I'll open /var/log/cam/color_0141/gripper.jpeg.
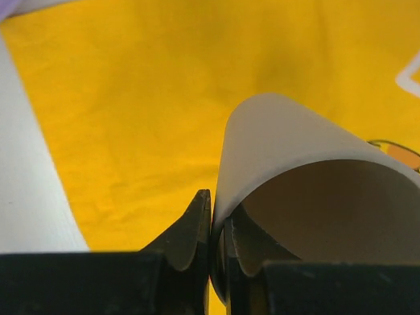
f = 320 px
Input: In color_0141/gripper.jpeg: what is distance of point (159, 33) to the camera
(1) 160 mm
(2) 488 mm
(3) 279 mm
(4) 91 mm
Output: 3
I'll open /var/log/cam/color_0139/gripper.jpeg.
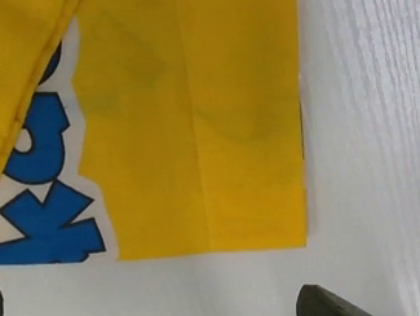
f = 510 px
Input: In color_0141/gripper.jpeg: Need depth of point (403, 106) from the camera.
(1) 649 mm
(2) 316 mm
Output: 2
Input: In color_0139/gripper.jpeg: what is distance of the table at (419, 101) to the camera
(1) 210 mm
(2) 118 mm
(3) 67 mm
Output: 1
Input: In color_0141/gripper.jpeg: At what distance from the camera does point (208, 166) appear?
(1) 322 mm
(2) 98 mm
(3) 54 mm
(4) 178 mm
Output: 1
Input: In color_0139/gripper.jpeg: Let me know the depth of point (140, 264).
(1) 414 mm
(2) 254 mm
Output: 2
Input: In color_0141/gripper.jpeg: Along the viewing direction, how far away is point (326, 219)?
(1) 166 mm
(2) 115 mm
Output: 1
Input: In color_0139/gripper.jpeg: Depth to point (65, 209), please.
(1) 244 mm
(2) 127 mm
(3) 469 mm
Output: 1
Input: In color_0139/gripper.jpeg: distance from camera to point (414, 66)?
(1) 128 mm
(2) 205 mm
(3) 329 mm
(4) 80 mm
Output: 2
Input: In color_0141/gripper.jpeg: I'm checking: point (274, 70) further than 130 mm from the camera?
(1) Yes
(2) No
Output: 1
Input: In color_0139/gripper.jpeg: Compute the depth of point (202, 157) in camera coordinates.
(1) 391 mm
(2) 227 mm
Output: 2
